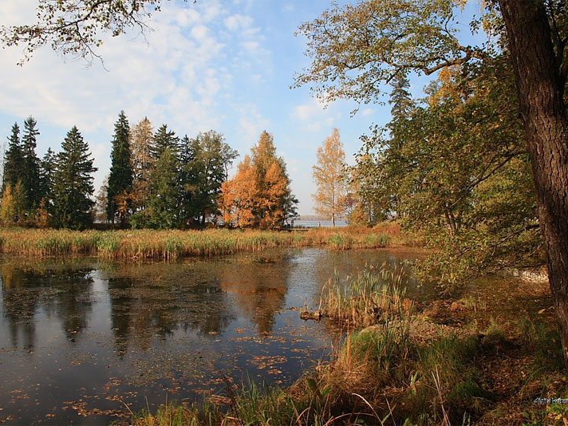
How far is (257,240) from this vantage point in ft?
71.7

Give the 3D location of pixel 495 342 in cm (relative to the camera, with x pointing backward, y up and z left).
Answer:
(-517, -170, -277)

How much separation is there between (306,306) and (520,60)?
5964 millimetres

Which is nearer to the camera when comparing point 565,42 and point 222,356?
point 565,42

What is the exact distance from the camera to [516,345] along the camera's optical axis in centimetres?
510

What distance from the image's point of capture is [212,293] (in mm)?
10100

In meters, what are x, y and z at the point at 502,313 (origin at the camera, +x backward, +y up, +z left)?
(-7.11, -1.80, -3.92)

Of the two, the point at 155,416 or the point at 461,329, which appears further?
the point at 461,329

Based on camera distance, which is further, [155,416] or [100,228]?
[100,228]

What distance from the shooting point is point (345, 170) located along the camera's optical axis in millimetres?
5501

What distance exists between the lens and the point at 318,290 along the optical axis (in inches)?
409

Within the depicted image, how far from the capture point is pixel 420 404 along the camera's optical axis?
3.55 meters

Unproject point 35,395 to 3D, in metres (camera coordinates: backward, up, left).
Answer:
(-4.31, -2.04, 2.78)

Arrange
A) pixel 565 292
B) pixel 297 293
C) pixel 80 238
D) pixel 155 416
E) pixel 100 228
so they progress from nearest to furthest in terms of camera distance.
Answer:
1. pixel 565 292
2. pixel 155 416
3. pixel 297 293
4. pixel 80 238
5. pixel 100 228

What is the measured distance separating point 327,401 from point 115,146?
119 ft

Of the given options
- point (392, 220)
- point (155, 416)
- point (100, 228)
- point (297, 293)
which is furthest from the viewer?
point (100, 228)

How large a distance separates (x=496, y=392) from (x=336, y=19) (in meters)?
5.33

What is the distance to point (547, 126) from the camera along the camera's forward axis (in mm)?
3050

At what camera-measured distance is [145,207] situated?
35395 millimetres

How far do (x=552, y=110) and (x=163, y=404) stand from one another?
14.0 feet

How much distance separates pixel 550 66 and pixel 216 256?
53.2 ft

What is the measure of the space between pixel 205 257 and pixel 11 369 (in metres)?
12.5

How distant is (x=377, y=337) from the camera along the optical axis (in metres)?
4.87
